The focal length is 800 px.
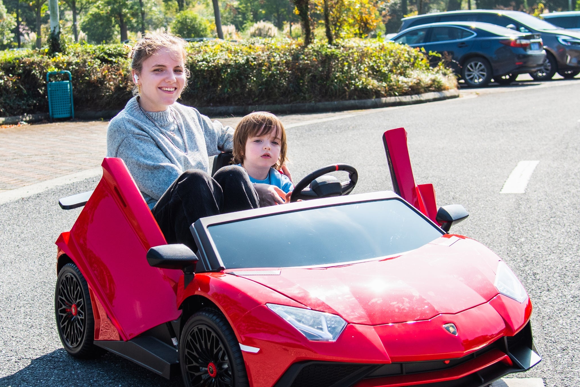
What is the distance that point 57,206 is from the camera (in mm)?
7900

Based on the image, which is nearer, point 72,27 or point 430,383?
point 430,383

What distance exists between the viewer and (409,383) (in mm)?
2864

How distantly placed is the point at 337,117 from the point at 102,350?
10.5 m

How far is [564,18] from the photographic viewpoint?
1042 inches

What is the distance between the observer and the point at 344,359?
2799 mm

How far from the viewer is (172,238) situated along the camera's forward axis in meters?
3.74

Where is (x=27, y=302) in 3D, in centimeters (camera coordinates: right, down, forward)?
(-166, 69, 504)

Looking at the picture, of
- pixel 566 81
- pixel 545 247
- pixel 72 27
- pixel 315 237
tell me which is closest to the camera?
pixel 315 237

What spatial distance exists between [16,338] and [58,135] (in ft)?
31.4

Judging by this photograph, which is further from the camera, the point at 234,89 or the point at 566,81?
the point at 566,81

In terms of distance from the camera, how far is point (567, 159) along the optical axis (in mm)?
9392

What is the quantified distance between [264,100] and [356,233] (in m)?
12.9

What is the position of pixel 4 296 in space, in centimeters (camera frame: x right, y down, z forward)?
(-185, 67, 516)

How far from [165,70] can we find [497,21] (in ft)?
60.1

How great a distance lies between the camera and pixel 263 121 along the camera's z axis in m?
4.12

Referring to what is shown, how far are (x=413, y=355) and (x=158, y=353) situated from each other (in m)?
1.20

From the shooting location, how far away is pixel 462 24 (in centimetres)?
1961

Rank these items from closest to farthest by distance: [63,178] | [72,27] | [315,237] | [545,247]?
[315,237] < [545,247] < [63,178] < [72,27]

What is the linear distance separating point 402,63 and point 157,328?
14.7 m

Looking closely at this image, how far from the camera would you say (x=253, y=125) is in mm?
4126

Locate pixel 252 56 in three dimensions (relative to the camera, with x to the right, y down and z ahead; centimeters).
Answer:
(-77, -277, 1639)

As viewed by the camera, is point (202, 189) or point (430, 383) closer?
point (430, 383)
